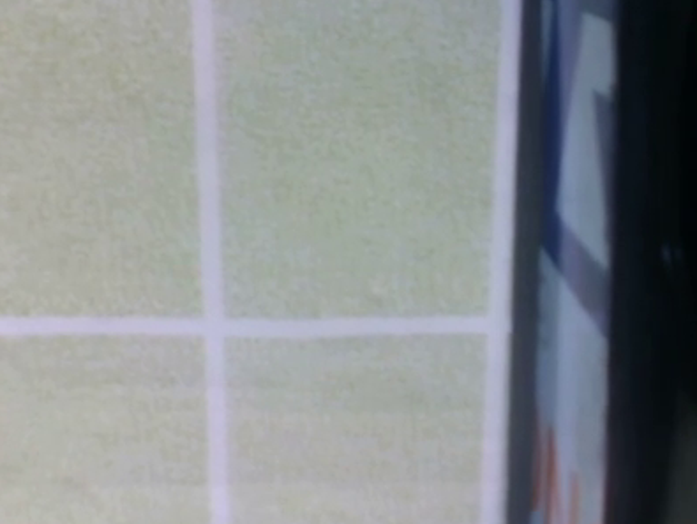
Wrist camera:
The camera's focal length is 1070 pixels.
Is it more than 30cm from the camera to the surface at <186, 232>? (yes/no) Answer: no
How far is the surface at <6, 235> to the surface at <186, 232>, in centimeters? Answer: 2.4cm
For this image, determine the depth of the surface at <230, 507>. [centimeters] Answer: 15.8cm
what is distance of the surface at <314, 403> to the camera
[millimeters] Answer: 153mm
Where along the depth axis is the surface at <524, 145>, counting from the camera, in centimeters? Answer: 14.1cm
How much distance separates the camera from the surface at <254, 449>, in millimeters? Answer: 155mm
